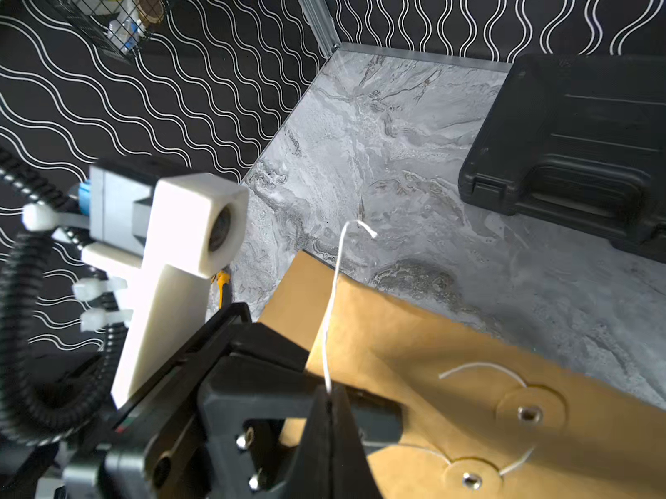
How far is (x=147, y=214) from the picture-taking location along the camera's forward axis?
0.311 ft

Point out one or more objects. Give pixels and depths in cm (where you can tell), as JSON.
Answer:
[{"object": "black case", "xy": [614, 151], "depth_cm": 28.2}, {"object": "white string", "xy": [332, 297]}]

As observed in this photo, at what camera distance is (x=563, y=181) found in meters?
0.307

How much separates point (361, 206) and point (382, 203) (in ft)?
0.120

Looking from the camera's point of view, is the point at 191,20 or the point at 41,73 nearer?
the point at 41,73

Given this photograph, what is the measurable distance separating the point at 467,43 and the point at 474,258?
0.372 meters

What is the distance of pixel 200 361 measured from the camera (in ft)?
0.391

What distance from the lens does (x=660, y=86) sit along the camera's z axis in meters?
0.286

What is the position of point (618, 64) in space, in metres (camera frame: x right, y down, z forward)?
(0.320, -0.193, 0.311)

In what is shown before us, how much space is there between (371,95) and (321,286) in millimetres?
363

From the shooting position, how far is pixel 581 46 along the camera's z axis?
0.388 m

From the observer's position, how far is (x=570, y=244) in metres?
0.325

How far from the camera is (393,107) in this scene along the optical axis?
0.509 metres

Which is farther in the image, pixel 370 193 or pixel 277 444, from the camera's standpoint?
pixel 370 193

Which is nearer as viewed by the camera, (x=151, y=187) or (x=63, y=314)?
(x=151, y=187)

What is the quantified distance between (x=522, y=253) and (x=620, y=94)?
0.182 m

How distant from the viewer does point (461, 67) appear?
1.572 ft

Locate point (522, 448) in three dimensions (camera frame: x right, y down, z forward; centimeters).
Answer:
(7.5, 7.3, 11.2)
